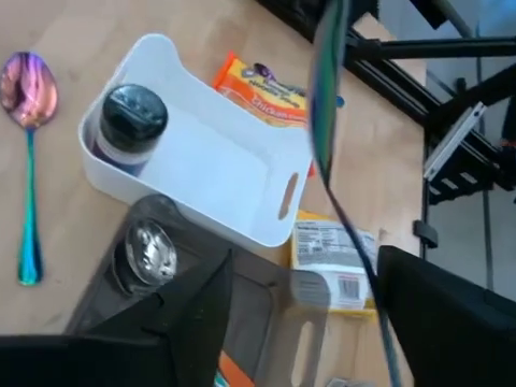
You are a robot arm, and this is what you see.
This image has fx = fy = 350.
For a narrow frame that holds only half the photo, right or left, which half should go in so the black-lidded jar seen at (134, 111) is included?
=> left
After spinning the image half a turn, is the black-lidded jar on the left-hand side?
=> no
